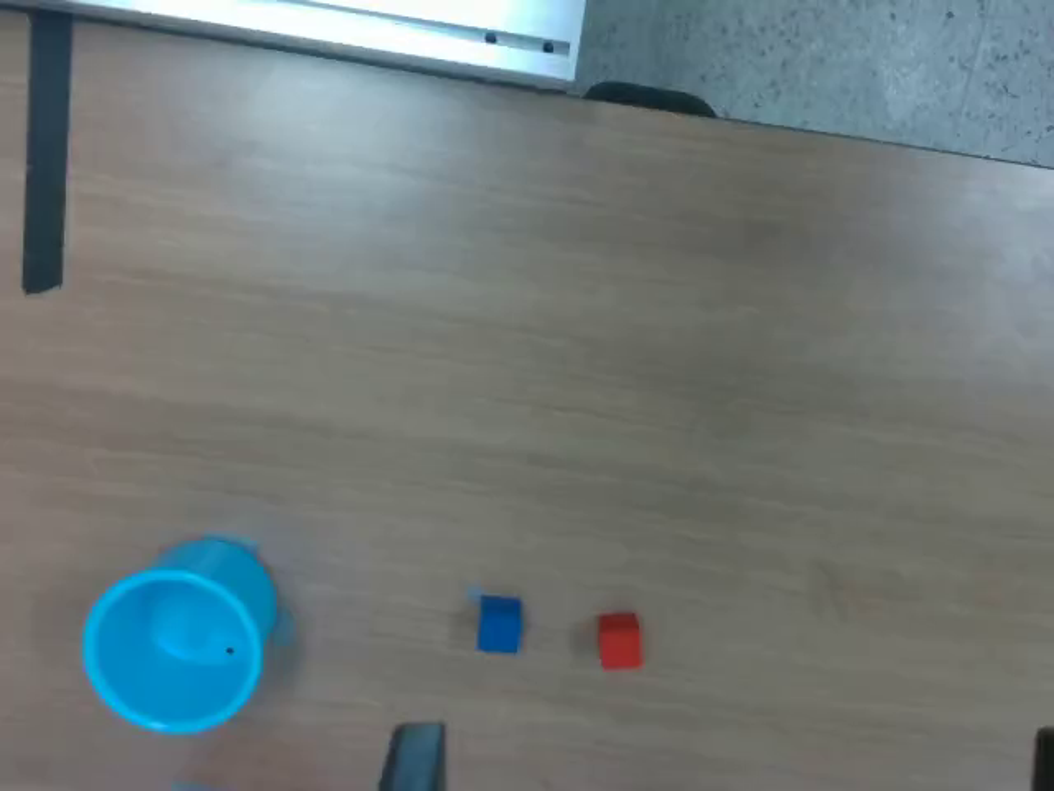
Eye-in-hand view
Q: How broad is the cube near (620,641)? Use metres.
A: approx. 0.025 metres
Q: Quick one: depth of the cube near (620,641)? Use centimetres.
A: approx. 62.3 centimetres
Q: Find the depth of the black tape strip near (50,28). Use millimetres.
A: approx. 564 millimetres
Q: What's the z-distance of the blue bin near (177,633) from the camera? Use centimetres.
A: approx. 64.2 centimetres
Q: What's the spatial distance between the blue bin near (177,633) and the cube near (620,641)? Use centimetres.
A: approx. 28.0 centimetres
